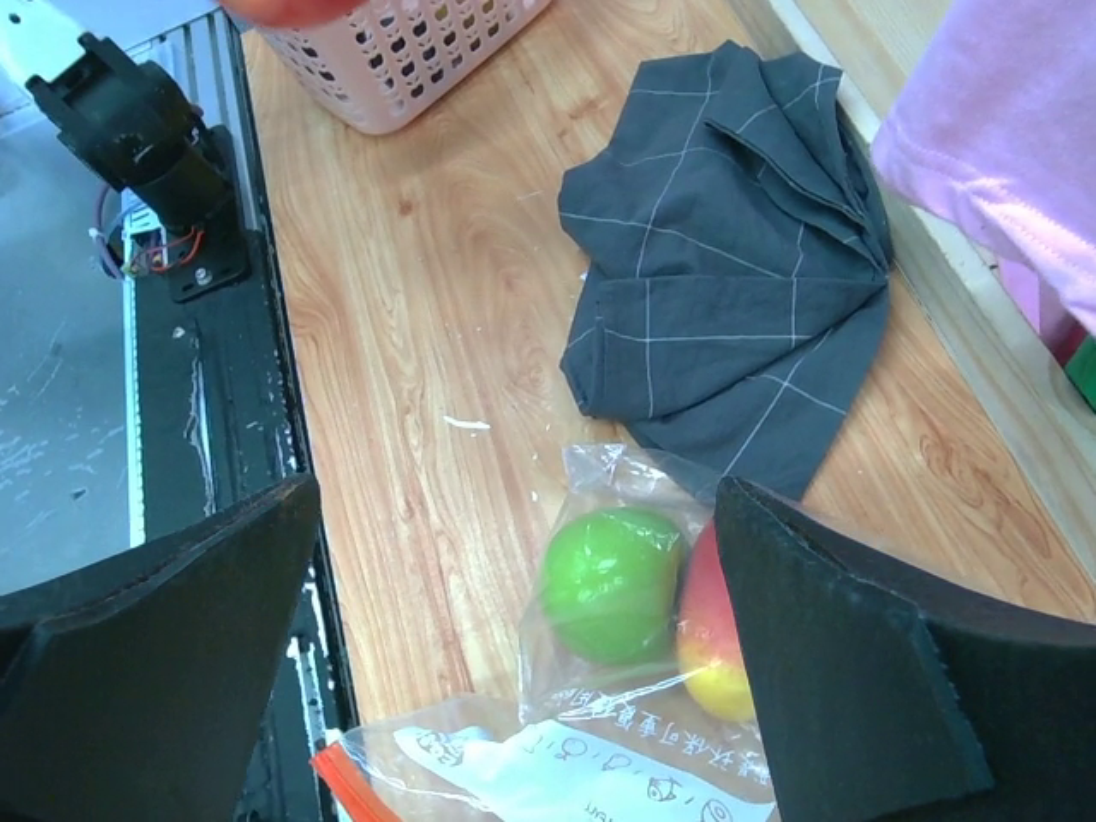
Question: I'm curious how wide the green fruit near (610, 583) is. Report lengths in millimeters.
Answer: 67 mm

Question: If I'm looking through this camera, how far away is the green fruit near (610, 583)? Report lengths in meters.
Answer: 0.304 m

